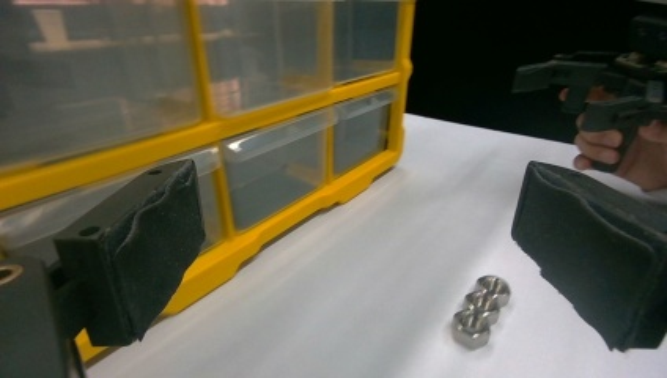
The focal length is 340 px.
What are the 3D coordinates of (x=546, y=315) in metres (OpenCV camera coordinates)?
(0.146, 0.087, 0.229)

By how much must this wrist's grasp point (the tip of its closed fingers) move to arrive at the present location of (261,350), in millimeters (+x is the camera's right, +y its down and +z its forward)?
(-53, 91, 92)

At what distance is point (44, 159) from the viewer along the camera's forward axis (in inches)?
6.15

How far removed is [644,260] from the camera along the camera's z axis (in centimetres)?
5.9

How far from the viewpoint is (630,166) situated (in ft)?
1.140

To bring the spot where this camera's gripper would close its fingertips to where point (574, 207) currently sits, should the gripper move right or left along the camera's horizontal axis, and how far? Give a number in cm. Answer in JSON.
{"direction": "right", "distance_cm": 4.1}

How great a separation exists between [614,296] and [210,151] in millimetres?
205

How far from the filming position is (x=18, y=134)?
14.7 cm

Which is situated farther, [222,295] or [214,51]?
[222,295]

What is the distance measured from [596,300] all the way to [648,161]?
37.8cm

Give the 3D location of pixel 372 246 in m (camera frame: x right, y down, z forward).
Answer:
(0.035, 0.051, 0.297)

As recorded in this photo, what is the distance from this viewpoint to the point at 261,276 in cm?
26.2

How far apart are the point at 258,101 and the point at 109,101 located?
93 mm

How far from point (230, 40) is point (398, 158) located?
276 millimetres

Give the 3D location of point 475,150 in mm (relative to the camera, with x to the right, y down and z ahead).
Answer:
(213, -56, 504)

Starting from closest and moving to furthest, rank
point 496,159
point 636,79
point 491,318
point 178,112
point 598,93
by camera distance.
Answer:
point 178,112
point 491,318
point 636,79
point 598,93
point 496,159

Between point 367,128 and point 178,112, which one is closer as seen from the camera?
point 178,112

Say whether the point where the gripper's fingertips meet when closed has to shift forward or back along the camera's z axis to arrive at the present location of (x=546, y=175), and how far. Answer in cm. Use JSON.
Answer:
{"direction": "back", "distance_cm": 3.3}

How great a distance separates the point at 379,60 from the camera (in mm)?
352

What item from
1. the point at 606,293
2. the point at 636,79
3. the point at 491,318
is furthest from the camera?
the point at 636,79

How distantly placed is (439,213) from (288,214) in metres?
0.155

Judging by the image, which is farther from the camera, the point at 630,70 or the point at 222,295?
the point at 630,70

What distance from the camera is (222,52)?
0.207 meters

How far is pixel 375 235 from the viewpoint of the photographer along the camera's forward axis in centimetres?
31.1

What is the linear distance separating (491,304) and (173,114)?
0.775ft

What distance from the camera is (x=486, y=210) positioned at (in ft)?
1.152

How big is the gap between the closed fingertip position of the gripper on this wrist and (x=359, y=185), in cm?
26.2
